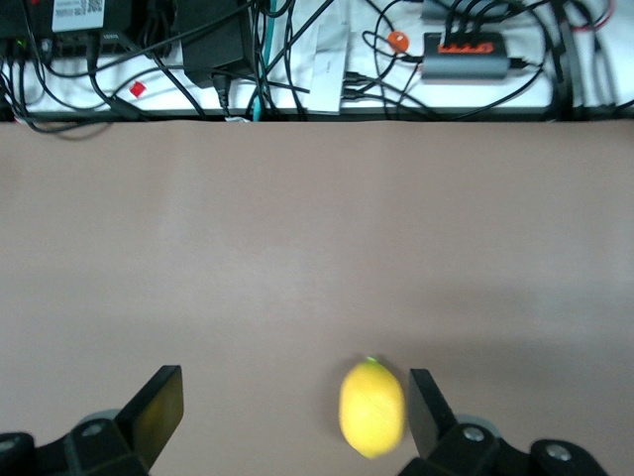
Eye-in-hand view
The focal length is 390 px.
(1) For the fingers to point straight at the lemon at (372, 409), how much horizontal and vertical travel is needed (mm)?
Solution: right: 60, down: 113
(2) What's the remaining forward stroke to the lemon at (372, 409) (mm)?
Solution: 190
